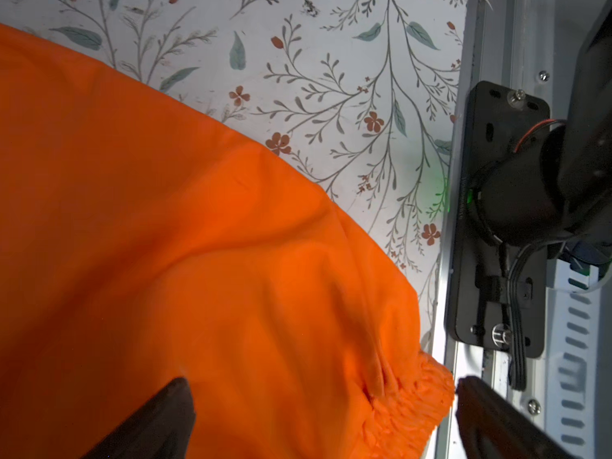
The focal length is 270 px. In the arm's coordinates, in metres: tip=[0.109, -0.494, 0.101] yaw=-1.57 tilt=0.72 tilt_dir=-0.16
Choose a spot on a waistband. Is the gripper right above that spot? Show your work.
Waistband: at (408, 397)
Spot straight below the gripper: (306, 355)
Gap right in the image ≈ 0.057 m
Gap up in the image ≈ -0.021 m
Image right, in the arm's axes = (cos(yaw), sin(yaw)) = (cos(-1.57), sin(-1.57)) = (0.001, -1.000)
Image up, in the arm's axes = (-sin(yaw), cos(yaw)) = (1.000, 0.001)
Move = gap right · image right + gap up · image up = 0.057 · (0.001, -1.000) + (-0.021) · (1.000, 0.001) = (-0.021, -0.057) m
Target = tip + move = (0.109, -0.494) + (-0.021, -0.057) = (0.088, -0.551) m
Distance to move = √((-0.021)² + (-0.057)²) = 0.061 m
Lined up (within 0.02 m)? 0.061 ≥ 0.02, so no
